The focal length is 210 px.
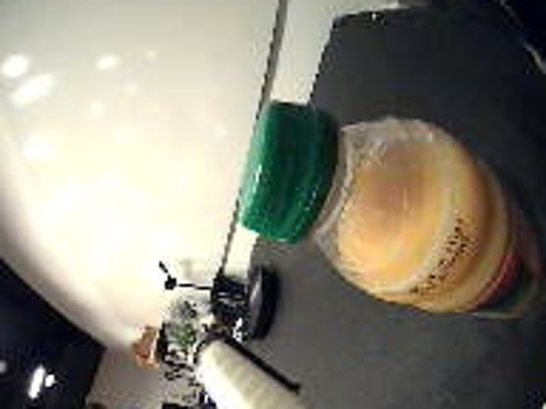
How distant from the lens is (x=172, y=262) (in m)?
1.34

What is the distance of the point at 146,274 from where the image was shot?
143.6 cm

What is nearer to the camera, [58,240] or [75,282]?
[58,240]

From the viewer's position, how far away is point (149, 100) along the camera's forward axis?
2.352 feet

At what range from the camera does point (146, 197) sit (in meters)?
1.00

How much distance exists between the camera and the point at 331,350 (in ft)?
0.98

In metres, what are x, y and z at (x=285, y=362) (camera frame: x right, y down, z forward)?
(0.048, 0.341, 0.418)

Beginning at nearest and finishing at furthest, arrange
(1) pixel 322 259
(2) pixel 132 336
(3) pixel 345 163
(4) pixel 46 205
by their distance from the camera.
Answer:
(3) pixel 345 163
(1) pixel 322 259
(4) pixel 46 205
(2) pixel 132 336

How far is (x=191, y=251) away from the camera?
4.147 feet

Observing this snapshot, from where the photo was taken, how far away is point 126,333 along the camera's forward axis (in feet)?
8.35

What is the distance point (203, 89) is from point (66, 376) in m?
5.59

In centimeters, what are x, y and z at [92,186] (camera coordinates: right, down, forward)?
(-93.1, -14.5, 92.1)

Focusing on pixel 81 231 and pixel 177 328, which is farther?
pixel 177 328

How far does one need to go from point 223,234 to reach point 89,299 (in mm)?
2138

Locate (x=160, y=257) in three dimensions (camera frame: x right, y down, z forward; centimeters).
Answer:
(-73.4, 33.6, 130.0)

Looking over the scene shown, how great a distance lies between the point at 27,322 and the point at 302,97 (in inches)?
174.74

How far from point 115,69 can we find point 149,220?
0.79 meters

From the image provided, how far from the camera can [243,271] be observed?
4.555ft

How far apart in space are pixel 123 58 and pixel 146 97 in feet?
0.57

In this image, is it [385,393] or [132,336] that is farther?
[132,336]

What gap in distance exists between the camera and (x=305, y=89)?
0.74m

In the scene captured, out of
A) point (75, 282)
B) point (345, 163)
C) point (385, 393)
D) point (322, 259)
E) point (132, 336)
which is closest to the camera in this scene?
point (345, 163)

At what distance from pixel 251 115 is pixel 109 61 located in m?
0.55
